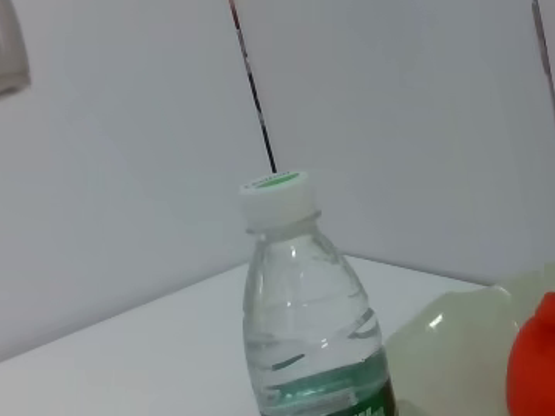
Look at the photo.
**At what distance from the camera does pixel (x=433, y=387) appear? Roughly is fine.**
~51cm.

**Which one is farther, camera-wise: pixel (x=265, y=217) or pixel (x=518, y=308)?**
Pixel (x=518, y=308).

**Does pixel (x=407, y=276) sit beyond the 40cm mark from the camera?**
Yes.

